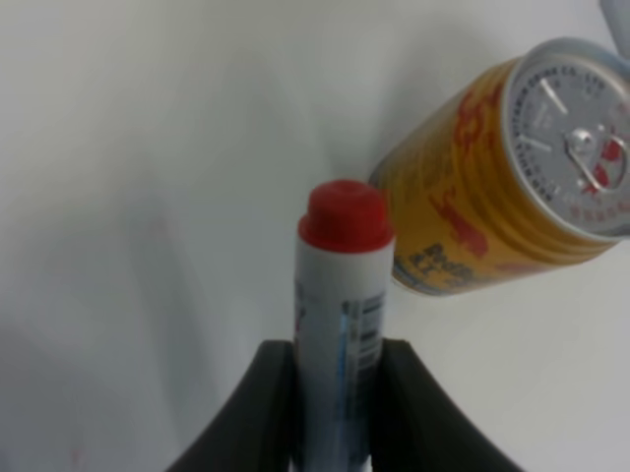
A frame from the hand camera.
What's the straight distance from the upright yellow can seen at (512, 167) over to pixel (291, 237)?
[A] 13.0 cm [B] 5.9 cm [C] 8.8 cm [D] 19.3 cm
Answer:
[C] 8.8 cm
Please tell me the depth of the upright yellow can seen at (512, 167) as seen from the camera.
[A] 33.3 cm [B] 15.5 cm [C] 7.3 cm [D] 71.3 cm
Answer:
[B] 15.5 cm
So how far away from us is pixel (199, 238) in this picture?
[A] 9.6 cm [B] 20.4 cm [C] 43.5 cm
Answer:
[B] 20.4 cm
